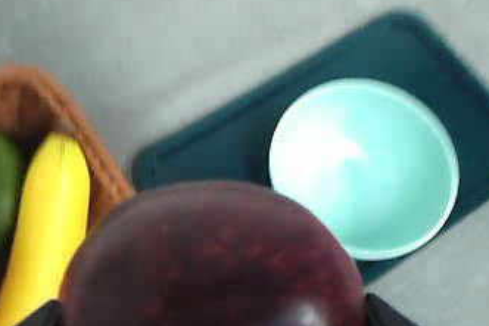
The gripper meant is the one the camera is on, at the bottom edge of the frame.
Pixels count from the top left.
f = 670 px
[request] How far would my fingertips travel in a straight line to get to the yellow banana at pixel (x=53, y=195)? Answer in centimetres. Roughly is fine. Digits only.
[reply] 28
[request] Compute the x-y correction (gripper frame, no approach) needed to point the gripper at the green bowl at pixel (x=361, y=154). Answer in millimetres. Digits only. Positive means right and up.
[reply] +105, -97
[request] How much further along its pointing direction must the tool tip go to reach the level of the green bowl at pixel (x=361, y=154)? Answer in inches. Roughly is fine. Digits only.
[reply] 14
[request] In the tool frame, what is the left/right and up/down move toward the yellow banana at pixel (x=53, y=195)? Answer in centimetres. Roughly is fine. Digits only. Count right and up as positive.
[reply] -10, -9
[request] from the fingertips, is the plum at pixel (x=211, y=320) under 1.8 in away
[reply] yes
